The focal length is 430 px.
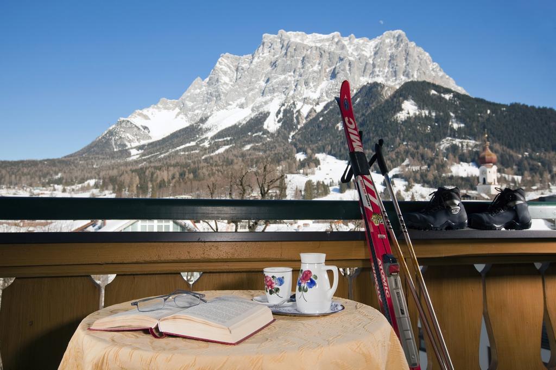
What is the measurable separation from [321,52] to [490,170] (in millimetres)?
29644

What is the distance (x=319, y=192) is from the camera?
1116 centimetres

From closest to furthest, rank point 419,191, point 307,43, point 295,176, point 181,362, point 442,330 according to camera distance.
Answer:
point 181,362 < point 442,330 < point 419,191 < point 295,176 < point 307,43

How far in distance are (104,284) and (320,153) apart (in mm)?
14816

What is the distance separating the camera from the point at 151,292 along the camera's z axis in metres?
1.32

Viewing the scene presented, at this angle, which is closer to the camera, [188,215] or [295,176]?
[188,215]

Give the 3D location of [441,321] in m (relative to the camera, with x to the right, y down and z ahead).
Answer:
(0.57, 0.48, 1.52)

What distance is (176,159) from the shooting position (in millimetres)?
18625

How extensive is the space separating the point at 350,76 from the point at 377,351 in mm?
35696

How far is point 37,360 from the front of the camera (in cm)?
122

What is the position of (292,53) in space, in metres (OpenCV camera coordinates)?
(1.31, -11.55, 38.25)

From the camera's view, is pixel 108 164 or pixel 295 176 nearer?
pixel 295 176

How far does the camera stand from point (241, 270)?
1.37 meters

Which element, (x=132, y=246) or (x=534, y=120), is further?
(x=534, y=120)

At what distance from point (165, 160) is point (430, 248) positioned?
17.3m

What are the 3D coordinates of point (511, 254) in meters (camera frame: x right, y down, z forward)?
(0.83, 0.25, 1.55)

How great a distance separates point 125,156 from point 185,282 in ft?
72.1

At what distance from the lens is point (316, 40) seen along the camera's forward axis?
42000 mm

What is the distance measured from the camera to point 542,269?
1625 millimetres

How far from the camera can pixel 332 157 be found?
49.8 feet

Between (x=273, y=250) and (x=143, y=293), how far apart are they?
0.41 metres

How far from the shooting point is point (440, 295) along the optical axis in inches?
60.2

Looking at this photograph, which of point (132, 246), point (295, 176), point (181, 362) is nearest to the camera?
point (181, 362)
